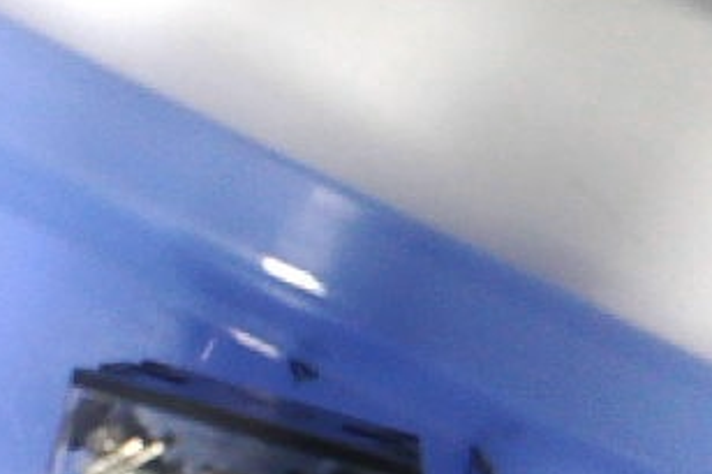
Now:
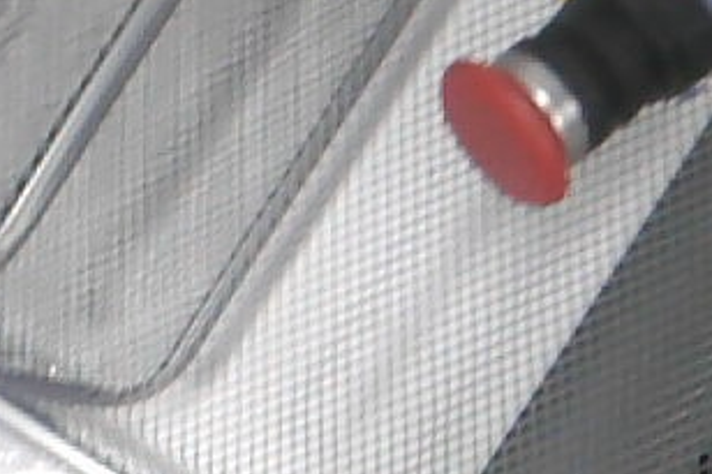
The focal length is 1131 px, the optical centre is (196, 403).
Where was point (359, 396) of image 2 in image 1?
out of view
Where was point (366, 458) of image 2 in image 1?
out of view
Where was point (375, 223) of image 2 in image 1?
out of view
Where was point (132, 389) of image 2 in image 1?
out of view
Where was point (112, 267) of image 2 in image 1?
out of view
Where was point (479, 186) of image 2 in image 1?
out of view
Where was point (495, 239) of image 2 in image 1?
out of view
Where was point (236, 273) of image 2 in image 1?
out of view
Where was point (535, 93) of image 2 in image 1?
out of view
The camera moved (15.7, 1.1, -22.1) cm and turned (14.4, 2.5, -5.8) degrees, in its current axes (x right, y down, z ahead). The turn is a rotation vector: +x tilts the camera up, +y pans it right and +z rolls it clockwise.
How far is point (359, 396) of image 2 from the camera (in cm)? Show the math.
Same point in image 1: out of view, so can't triangulate
Depth by eye ≈ 36.0 cm
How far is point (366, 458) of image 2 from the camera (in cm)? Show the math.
Same point in image 1: out of view, so can't triangulate
Depth by eye ≈ 35.7 cm
